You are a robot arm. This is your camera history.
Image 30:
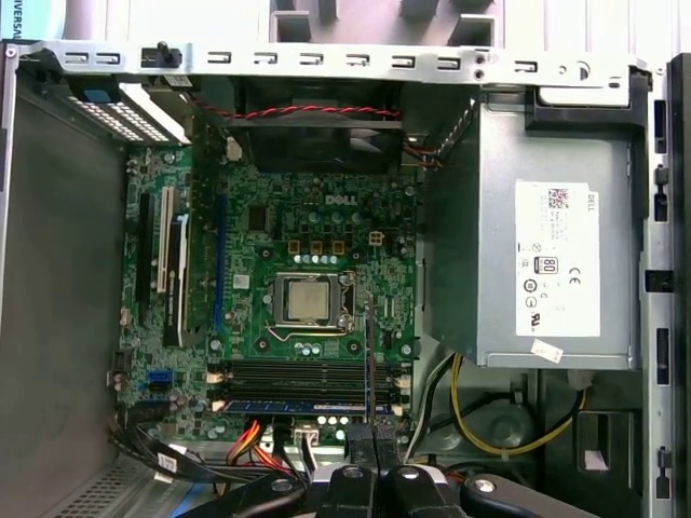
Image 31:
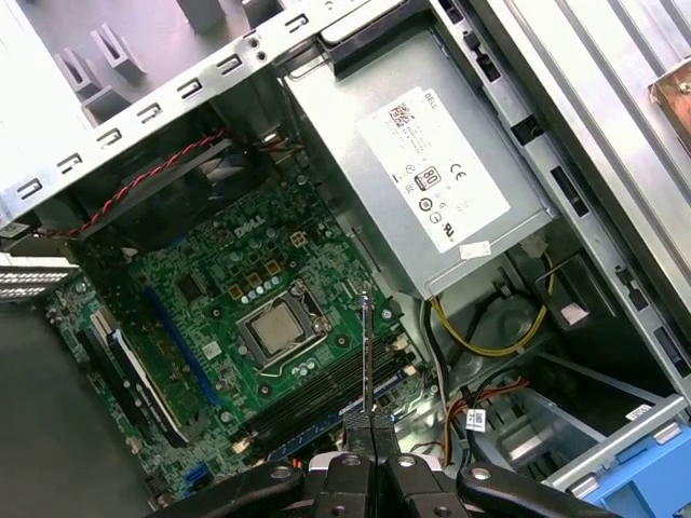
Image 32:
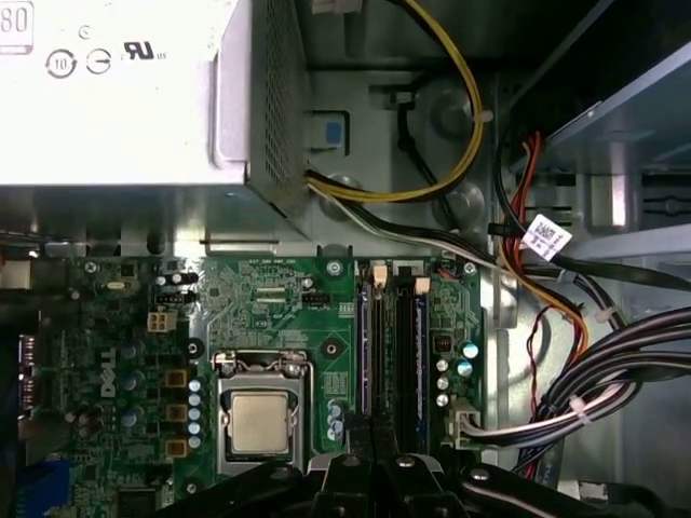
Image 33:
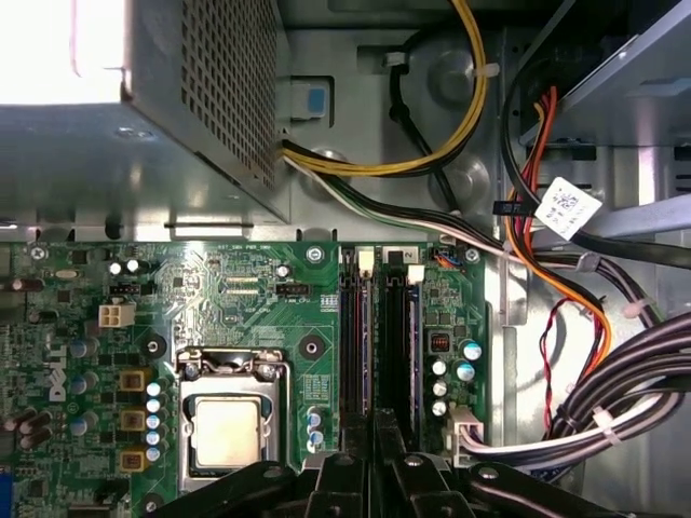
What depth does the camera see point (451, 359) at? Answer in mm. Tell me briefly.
It's 191 mm away.
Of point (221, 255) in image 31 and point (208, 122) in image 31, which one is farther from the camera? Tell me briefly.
Point (221, 255) in image 31, it's more distant.
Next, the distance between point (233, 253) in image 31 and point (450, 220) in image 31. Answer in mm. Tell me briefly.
It comes to 195 mm.
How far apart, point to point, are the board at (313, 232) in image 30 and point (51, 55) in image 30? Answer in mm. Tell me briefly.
I'd say 205 mm.
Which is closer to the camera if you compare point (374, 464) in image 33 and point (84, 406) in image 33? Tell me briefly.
Looks like point (374, 464) in image 33.
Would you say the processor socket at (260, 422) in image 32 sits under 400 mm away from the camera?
Yes
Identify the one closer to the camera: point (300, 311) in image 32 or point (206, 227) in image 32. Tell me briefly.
Point (206, 227) in image 32 is the nearer one.
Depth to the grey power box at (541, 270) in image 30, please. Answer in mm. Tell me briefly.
It's 214 mm away.
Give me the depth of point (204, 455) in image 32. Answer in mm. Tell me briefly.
About 226 mm.
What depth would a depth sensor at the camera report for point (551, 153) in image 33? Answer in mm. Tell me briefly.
Somewhere near 202 mm.
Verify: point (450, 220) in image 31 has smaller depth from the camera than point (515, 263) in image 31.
Yes
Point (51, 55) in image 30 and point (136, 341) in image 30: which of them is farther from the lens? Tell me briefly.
It would be point (136, 341) in image 30.
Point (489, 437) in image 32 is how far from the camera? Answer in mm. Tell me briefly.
The camera is 186 mm from point (489, 437) in image 32.
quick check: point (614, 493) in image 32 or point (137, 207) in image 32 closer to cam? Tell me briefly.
The nearer one is point (137, 207) in image 32.
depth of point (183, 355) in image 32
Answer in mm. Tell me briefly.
Its depth is about 229 mm.
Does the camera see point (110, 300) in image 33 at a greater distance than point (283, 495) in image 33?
Yes
